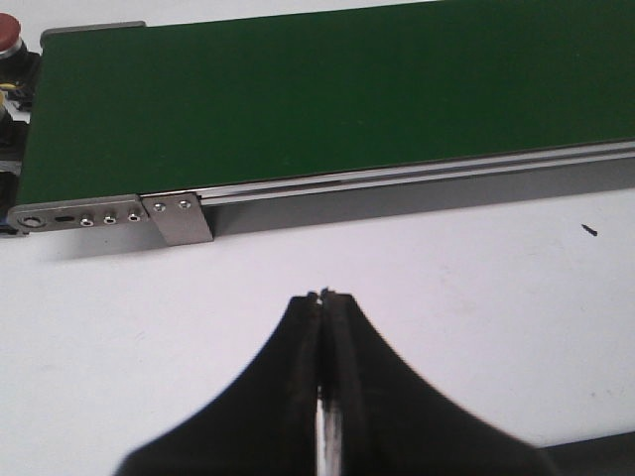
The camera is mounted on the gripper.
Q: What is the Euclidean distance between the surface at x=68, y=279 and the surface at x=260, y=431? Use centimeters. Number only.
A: 33.6
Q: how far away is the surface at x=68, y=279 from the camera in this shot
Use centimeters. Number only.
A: 35.2
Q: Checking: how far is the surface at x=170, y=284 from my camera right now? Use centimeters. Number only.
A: 35.1
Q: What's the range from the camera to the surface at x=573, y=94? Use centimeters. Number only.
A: 34.5
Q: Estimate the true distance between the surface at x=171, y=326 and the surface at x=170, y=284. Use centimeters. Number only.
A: 3.1
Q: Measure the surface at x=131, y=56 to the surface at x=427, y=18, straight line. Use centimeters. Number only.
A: 22.6
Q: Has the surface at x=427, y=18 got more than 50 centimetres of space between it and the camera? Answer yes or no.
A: No.
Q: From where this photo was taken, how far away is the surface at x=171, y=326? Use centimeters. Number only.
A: 33.7
